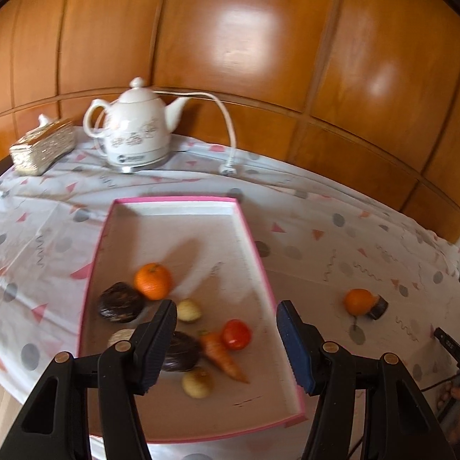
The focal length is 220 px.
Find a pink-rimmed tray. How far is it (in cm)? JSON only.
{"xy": [201, 237], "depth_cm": 29.9}
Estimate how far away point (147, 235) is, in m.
0.284
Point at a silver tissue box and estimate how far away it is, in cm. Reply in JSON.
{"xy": [53, 139], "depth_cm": 37.0}
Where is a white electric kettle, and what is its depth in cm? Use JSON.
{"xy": [139, 123], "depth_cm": 34.3}
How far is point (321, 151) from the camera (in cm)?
45.9
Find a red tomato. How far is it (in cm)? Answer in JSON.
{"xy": [236, 334], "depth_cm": 18.6}
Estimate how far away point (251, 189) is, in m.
0.379
